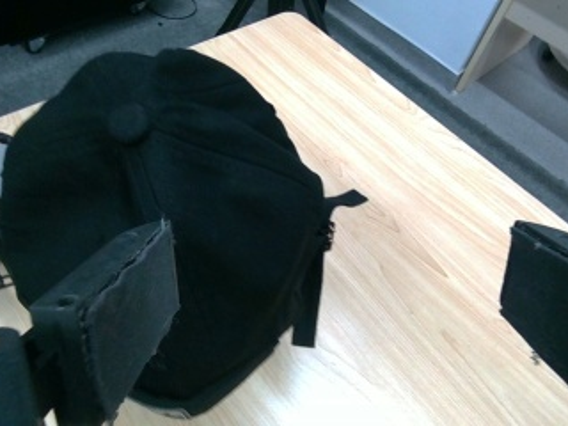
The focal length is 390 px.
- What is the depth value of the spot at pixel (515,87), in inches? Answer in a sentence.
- The distance from the camera to the spot at pixel (515,87) is 62.6 in.
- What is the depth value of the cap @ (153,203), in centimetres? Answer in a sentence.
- In camera coordinates, the cap @ (153,203) has a depth of 15.3 cm.
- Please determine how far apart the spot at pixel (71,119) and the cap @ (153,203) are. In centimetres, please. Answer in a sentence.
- Measured in 3D, the distance from the spot at pixel (71,119) to the cap @ (153,203) is 5.7 cm.
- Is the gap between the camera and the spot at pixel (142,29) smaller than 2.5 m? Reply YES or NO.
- YES
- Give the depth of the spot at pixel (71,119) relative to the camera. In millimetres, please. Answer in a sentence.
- The camera is separated from the spot at pixel (71,119) by 170 mm.
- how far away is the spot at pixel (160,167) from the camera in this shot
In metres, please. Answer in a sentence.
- In camera coordinates, the spot at pixel (160,167) has a depth of 0.153 m.
